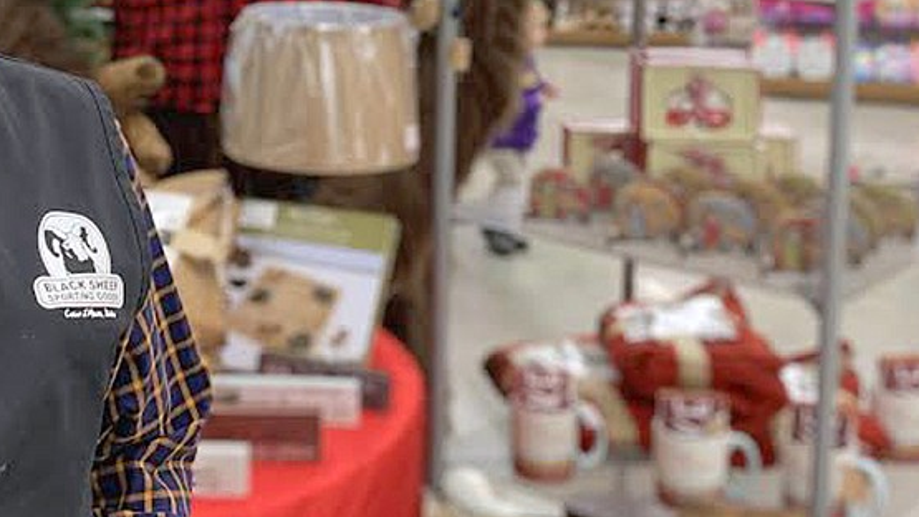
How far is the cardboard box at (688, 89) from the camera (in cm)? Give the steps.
Edges: (629, 95), (763, 95)
Actual size ≈ 22.0 cm
Apparent size = 763 - 629 = 134 px
Focal length ≈ 1490 px
Distance from the camera = focal length × actual size / apparent size = 1490 × 22.0 / 134 = 244.6 cm
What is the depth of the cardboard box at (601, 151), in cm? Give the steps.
Edges: (560, 151), (644, 151)
Actual size ≈ 15.1 cm
Apparent size = 644 - 560 = 84 px
Distance from the camera = focal length × actual size / apparent size = 1490 × 15.1 / 84 = 267.8 cm
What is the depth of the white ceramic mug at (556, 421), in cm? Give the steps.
Edges: (555, 363), (555, 484)
Actual size ≈ 21.3 cm
Apparent size = 484 - 363 = 121 px
Distance from the camera = focal length × actual size / apparent size = 1490 × 21.3 / 121 = 262.3 cm
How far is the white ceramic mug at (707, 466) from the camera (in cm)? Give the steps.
Edges: (652, 462), (761, 463)
Actual size ≈ 18.5 cm
Apparent size = √((761 - 652)² + (463 - 462)²) = 109 px
Distance from the camera = focal length × actual size / apparent size = 1490 × 18.5 / 109 = 252.9 cm
